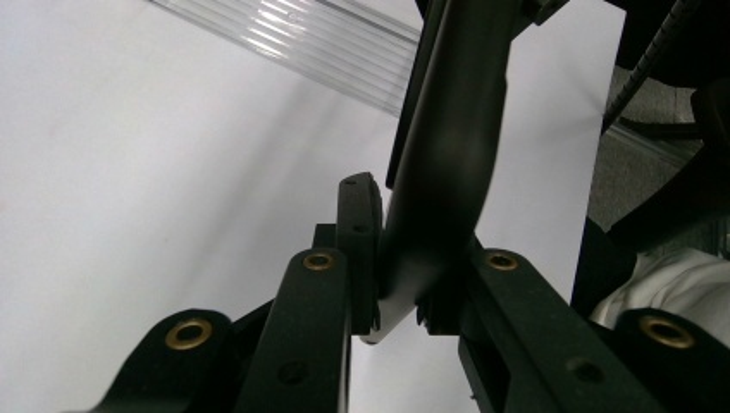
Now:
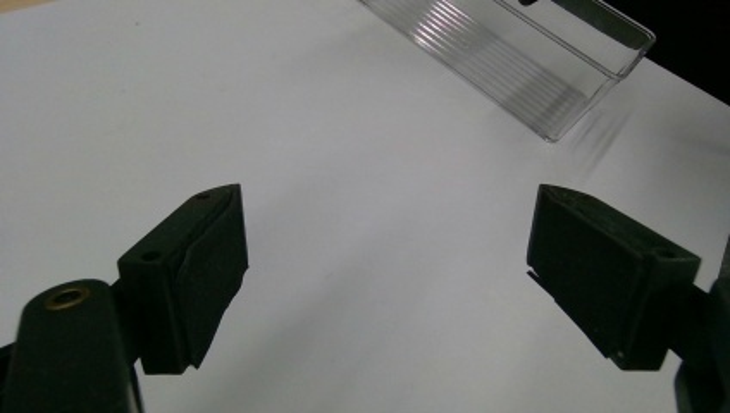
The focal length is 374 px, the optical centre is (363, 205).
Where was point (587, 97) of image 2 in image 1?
hidden
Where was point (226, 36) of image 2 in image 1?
out of view
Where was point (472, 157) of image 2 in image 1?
[326, 177]
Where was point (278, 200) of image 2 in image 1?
[116, 330]
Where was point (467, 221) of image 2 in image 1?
hidden
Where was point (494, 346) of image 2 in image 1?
[383, 392]
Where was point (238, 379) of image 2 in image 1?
out of view
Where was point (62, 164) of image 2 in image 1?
out of view
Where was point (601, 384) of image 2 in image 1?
hidden
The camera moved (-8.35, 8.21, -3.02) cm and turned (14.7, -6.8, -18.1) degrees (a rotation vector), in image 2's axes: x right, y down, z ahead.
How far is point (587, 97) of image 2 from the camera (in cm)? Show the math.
Same point in image 1: hidden, so can't triangulate
Estimated depth ≈ 35.9 cm
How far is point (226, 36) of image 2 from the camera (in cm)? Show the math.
Same point in image 1: out of view, so can't triangulate
Estimated depth ≈ 30.3 cm
